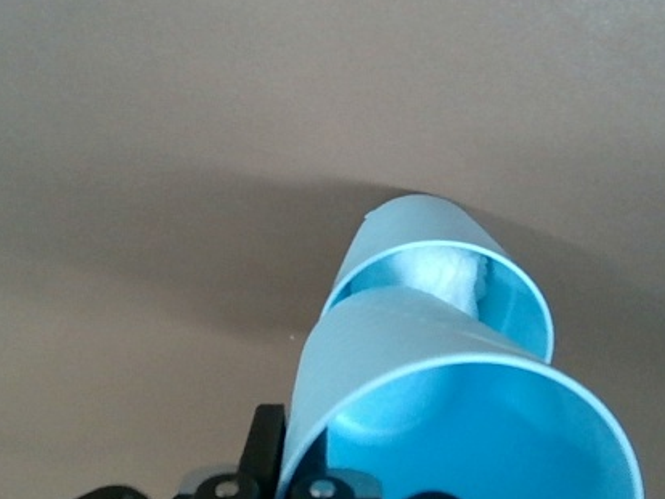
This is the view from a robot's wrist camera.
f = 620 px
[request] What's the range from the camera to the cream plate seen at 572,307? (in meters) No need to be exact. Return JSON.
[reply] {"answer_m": null}
[request] Any idea how far the blue cup seen at 468,464 is from pixel 28,18? (in meters) No need to be exact. Return JSON.
[reply] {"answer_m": 0.24}
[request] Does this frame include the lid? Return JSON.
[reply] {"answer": false}
